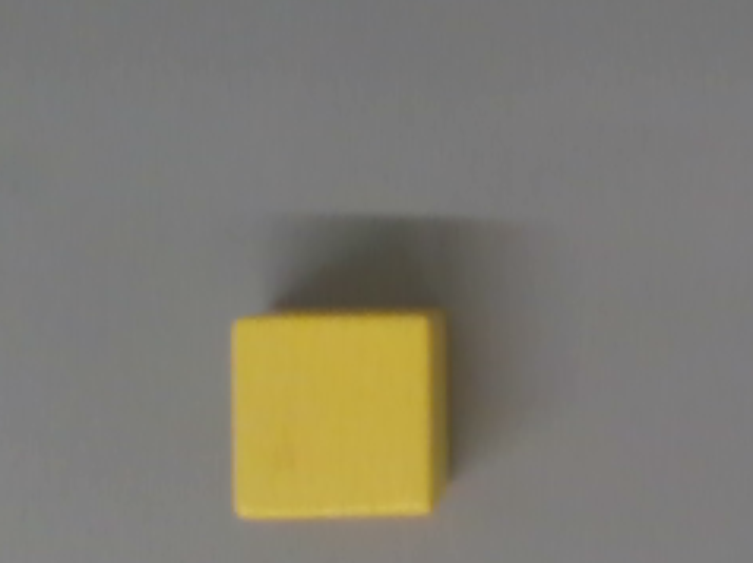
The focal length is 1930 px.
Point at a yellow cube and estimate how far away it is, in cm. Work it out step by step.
Position in the image: (333, 390)
Edge pixels: (236, 417), (444, 413)
Span in pixels = √((444 - 236)² + (417 - 413)²) = 208 px
True span ≈ 4.5 cm
Depth = focal length · true span / span in pixels = 1930 · 4.5 / 208 = 41.8 cm
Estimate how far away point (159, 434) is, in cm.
46.4
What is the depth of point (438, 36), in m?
0.461
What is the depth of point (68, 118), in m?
0.462
